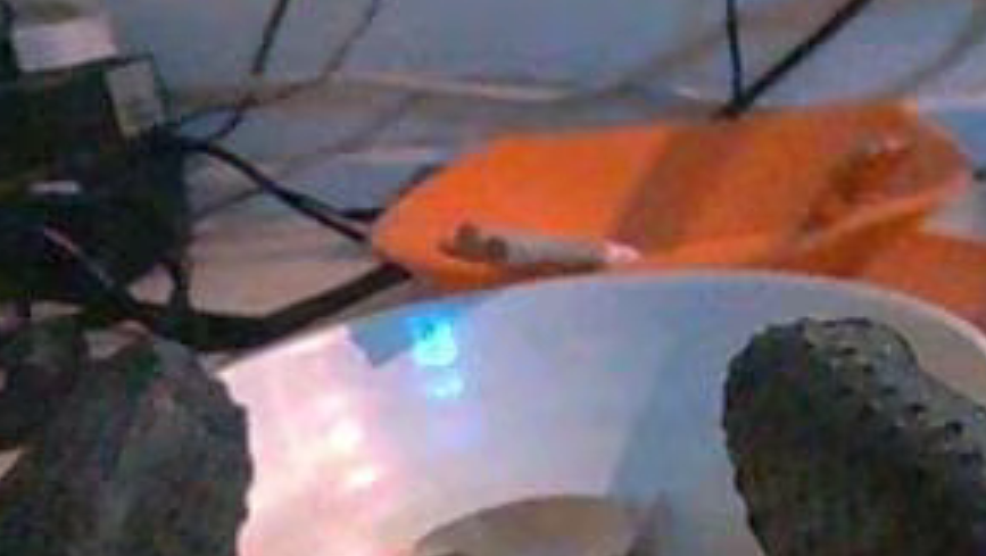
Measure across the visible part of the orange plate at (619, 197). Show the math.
Actual size ≈ 18.1 cm
Endpoints: (395, 207), (968, 182)
Apparent size = √((968 − 395)² + (207 − 182)²) = 574 px
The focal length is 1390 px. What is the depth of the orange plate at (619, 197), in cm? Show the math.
Depth = focal length × actual size / apparent size = 1390 × 18.1 / 574 = 43.8 cm
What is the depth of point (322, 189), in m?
0.683
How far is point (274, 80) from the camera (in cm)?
69.3
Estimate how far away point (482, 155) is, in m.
0.510
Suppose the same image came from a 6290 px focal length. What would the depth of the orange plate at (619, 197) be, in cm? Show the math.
Depth = focal length × actual size / apparent size = 6290 × 18.1 / 574 = 198.3 cm
